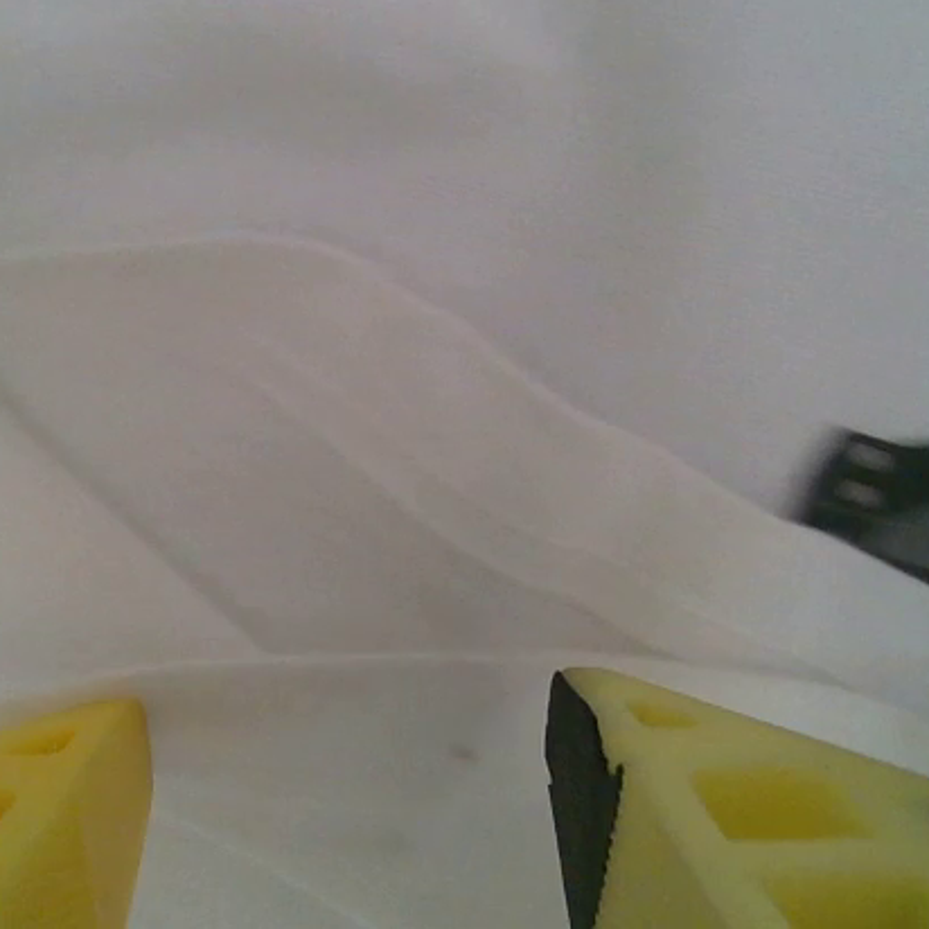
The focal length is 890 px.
how far should the hand go to the side and up or down to be in front of the white cloth at x=702, y=122
I need it in meters. Just 0.038 meters right and 0.057 meters up.
Give the along-axis distance from the fingertip plane to the white cloth at x=702, y=122. I need it in meters. 0.029 meters ahead.
